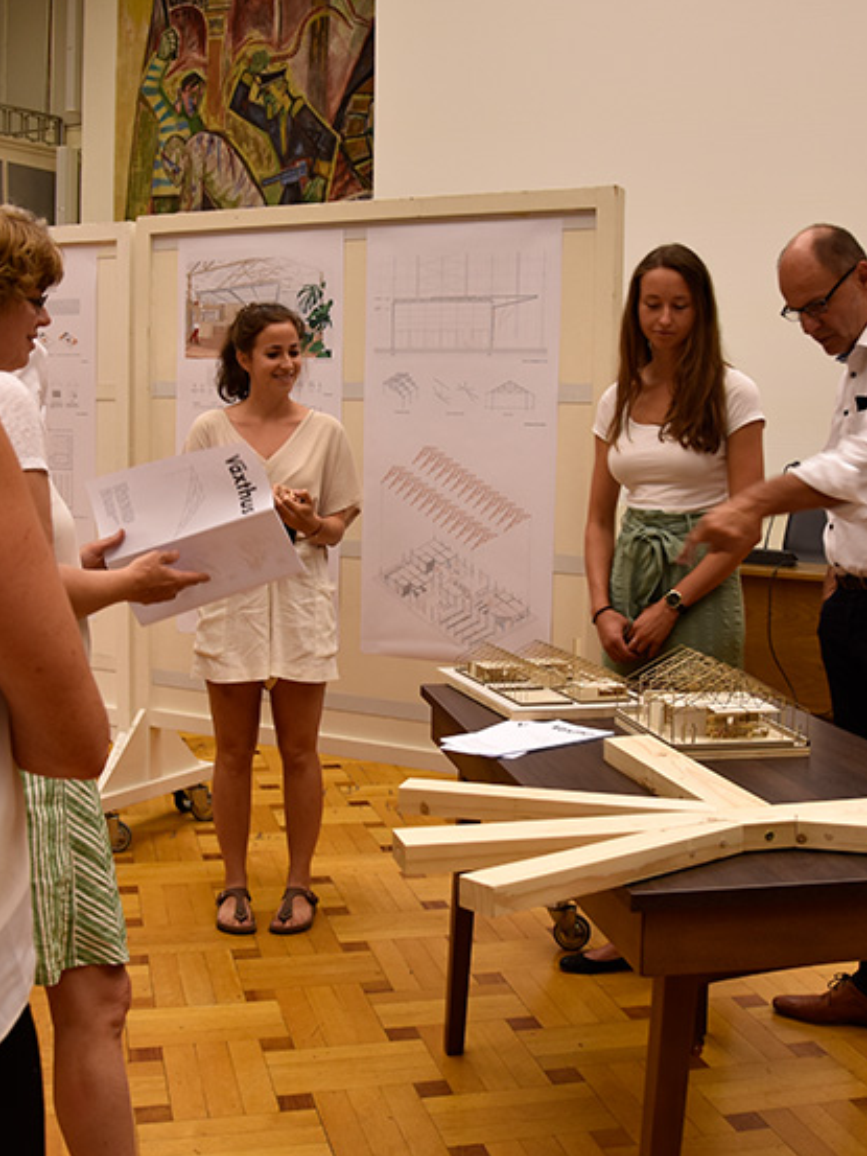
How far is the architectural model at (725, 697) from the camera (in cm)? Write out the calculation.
Edge pixels: (629, 680), (809, 752)
Real size ~ 34.8 cm
Size in the image = sqrt((809 - 629)**2 + (752 - 680)**2) = 194 px
Focal length ~ 1350 px
Depth = focal length * real size / size in the image = 1350 * 34.8 / 194 = 242.2 cm
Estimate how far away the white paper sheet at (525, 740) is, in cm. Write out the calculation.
Edge pixels: (441, 738), (605, 737)
Real size ~ 29.9 cm
Size in the image = sqrt((605 - 441)**2 + (738 - 737)**2) = 164 px
Depth = focal length * real size / size in the image = 1350 * 29.9 / 164 = 246.1 cm
